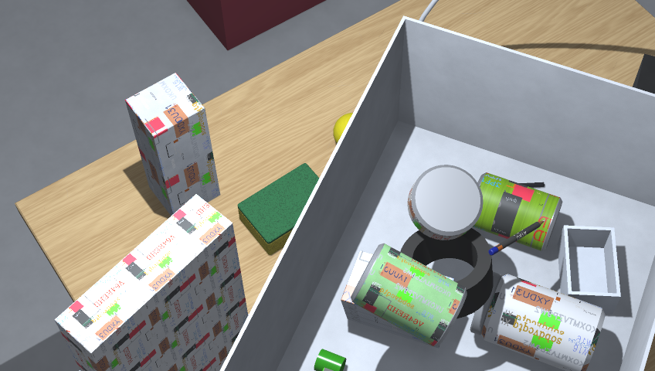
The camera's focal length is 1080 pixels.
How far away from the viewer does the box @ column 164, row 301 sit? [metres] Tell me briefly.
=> Approximately 1.08 meters.
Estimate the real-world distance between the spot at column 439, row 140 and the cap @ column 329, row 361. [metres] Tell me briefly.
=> approx 0.38 meters
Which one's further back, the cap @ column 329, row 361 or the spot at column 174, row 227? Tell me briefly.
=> Probably the cap @ column 329, row 361.
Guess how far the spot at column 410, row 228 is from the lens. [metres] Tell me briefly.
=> Roughly 1.45 meters from the viewpoint.
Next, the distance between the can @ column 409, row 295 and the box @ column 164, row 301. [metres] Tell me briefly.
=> It comes to 0.26 meters.
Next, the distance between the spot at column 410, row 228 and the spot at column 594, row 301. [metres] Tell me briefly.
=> Somewhere around 0.26 meters.
